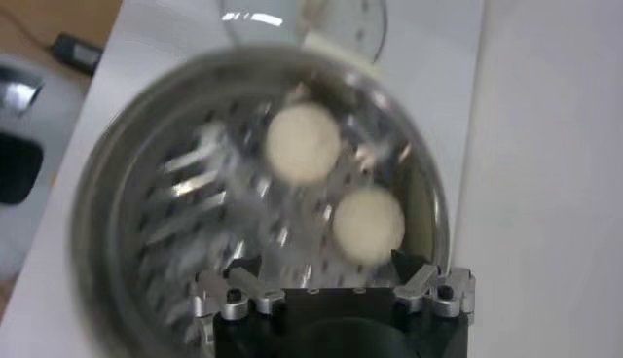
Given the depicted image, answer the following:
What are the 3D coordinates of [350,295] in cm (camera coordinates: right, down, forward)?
(1.9, 5.6, 16.3)

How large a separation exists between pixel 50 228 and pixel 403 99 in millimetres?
545

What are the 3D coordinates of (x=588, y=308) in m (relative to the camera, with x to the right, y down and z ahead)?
(0.313, 0.141, 0.362)

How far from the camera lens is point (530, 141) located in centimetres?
48.4

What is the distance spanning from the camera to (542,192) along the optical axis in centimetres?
44.7

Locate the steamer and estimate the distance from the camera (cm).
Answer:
(108, 195), 25.5 cm

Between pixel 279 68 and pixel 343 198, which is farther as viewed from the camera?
pixel 343 198

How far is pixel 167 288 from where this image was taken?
0.285 meters

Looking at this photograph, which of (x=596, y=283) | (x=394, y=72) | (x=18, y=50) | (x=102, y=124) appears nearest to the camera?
(x=596, y=283)

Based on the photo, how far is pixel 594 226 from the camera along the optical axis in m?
0.379

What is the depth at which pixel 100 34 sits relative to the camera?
3.036 ft

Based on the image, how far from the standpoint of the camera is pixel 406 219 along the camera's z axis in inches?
12.97

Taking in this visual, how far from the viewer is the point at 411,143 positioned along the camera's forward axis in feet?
1.025

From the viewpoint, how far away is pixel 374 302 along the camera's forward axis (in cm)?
15.8

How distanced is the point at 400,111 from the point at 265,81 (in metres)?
0.133

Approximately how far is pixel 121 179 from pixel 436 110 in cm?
51.0

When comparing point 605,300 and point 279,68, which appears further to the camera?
point 605,300

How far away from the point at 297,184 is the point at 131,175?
0.503ft
